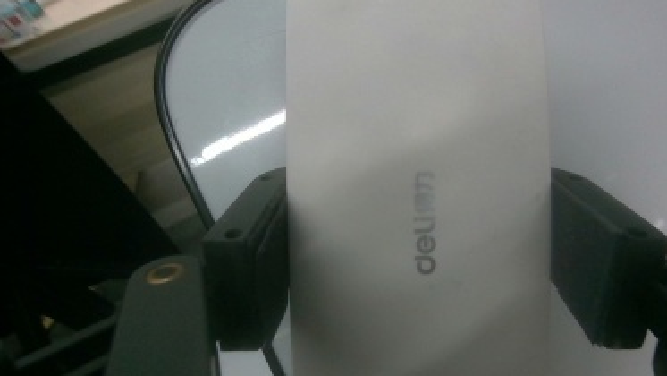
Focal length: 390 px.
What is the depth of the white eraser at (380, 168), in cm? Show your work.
Actual span ≈ 6.1 cm
Edges: (288, 168), (549, 168)
Span in the image = 549 - 288 = 261 px
Distance from the camera = focal length * actual span / span in the image = 390 * 6.1 / 261 = 9.1 cm
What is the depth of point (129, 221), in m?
1.120
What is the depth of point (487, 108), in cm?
9.0
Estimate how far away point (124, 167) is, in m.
1.382
